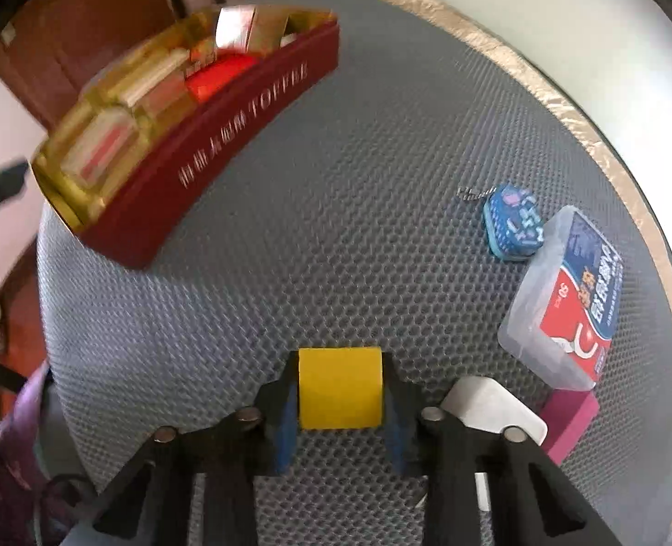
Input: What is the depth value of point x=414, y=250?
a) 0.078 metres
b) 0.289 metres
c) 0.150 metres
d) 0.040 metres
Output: c)
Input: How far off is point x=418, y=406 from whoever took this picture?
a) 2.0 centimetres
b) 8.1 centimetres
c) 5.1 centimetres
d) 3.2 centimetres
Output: b)
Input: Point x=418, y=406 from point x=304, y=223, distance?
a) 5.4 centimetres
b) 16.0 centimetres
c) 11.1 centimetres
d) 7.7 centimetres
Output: c)
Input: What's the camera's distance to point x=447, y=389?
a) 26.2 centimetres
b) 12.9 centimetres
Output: b)
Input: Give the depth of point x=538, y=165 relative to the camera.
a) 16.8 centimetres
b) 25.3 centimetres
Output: a)
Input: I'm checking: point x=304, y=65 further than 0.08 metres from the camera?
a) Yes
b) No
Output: a)
